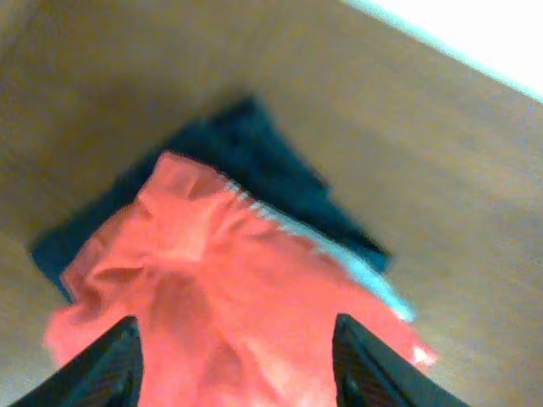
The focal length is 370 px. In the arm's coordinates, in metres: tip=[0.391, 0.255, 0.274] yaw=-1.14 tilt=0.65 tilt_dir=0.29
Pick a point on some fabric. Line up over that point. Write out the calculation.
Fabric: pixel (232, 292)
Spot straight below the gripper: (213, 296)
Error right in the picture ≈ 0.013 m
Error up in the picture ≈ 0.003 m
Picture right, in the arm's axes = (cos(yaw), sin(yaw)) = (cos(-1.14), sin(-1.14)) = (0.418, -0.909)
Picture up, in the arm's axes = (-sin(yaw), cos(yaw)) = (0.909, 0.418)
Move = error right * picture right + error up * picture up = 0.013 * (0.418, -0.909) + 0.003 * (0.909, 0.418) = (0.008, -0.011) m
New position = tip + move = (0.391, 0.255) + (0.008, -0.011) = (0.399, 0.244) m
Length of the move = sqrt(0.008^2 + (-0.011)^2) = 0.014 m
Lined up before moving (within 0.02 m)? 0.014 < 0.02, so yes
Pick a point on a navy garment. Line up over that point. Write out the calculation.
Navy garment: pixel (232, 141)
Spot straight below the gripper: (213, 296)
Error right in the picture ≈ 0.020 m
Error up in the picture ≈ 0.145 m
Picture right, in the arm's axes = (cos(yaw), sin(yaw)) = (cos(-1.14), sin(-1.14)) = (0.418, -0.909)
Picture up, in the arm's axes = (-sin(yaw), cos(yaw)) = (0.909, 0.418)
Move = error right * picture right + error up * picture up = 0.020 * (0.418, -0.909) + 0.145 * (0.909, 0.418) = (0.140, 0.042) m
New position = tip + move = (0.391, 0.255) + (0.140, 0.042) = (0.531, 0.297) m
Length of the move = sqrt(0.140^2 + 0.042^2) = 0.146 m
Lined up before moving (within 0.02 m)? 0.146 >= 0.02, so no
